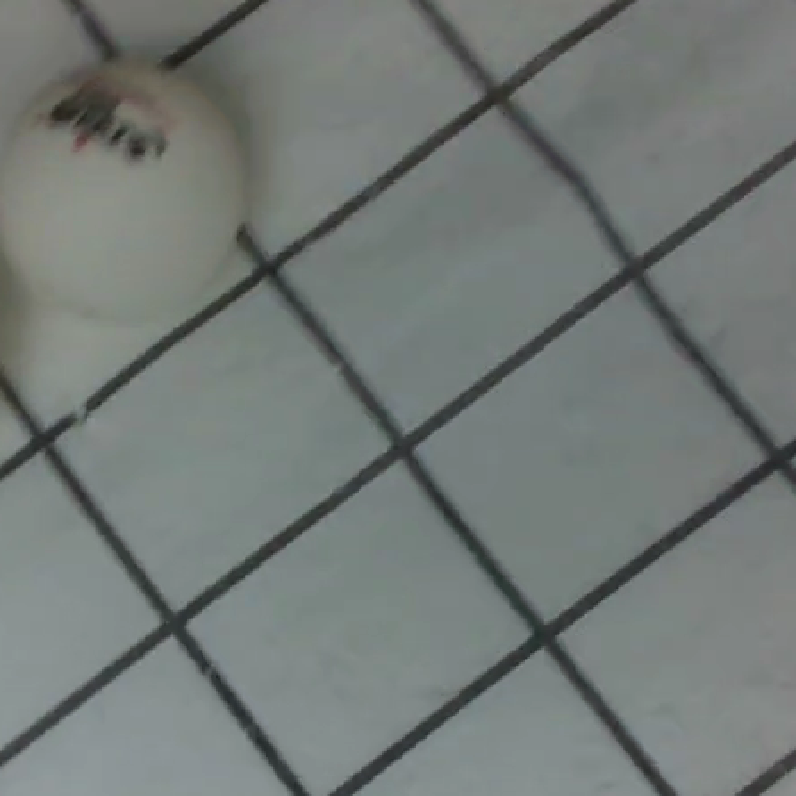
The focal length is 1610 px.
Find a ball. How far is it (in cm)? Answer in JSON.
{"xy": [118, 188], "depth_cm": 24.4}
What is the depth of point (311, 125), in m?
0.268
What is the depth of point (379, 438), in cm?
26.1
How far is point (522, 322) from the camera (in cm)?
26.1
